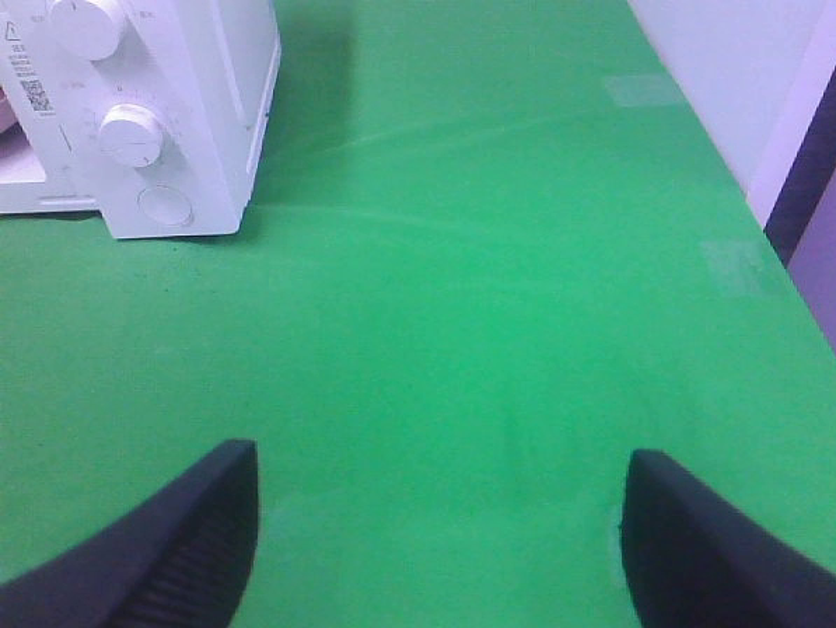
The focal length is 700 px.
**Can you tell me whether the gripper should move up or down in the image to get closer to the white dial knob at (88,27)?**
up

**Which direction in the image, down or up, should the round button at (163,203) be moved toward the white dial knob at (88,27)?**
up

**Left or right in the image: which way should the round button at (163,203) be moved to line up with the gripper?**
right

